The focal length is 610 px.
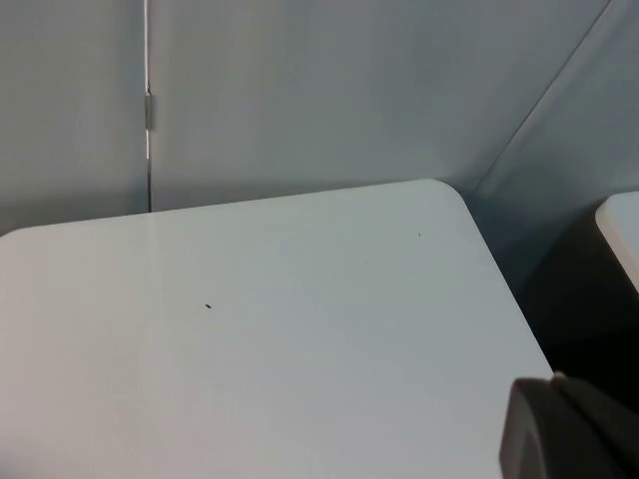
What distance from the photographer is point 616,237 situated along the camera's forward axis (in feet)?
2.726

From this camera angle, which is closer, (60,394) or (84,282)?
(60,394)

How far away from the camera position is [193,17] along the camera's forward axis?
0.456m

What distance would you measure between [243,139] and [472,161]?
0.281 meters

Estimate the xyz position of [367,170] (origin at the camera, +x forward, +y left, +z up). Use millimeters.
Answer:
(676, -55, 97)

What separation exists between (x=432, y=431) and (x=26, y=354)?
35.7cm

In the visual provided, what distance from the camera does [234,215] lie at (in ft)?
2.059

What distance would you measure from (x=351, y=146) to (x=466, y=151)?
14.4 cm

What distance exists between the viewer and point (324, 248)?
2.068ft

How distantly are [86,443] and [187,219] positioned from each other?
0.231m

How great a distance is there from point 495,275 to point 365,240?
14.7 cm

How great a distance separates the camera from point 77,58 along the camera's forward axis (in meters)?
0.461

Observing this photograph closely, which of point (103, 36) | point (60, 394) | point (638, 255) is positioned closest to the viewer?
point (103, 36)

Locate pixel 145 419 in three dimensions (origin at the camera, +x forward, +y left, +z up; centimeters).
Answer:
(50.4, 14.2, -13.4)

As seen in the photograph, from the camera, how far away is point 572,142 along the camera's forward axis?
0.722 m

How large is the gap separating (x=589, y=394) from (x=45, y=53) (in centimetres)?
45.7

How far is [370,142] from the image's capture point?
635 millimetres

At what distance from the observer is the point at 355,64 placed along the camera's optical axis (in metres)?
0.535

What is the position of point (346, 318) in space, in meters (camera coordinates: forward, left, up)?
(0.593, -0.028, -0.061)

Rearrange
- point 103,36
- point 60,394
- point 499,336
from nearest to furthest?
point 103,36
point 60,394
point 499,336

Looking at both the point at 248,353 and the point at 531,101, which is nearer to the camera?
the point at 248,353

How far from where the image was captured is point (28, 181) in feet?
1.855

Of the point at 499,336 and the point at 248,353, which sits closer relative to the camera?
the point at 248,353
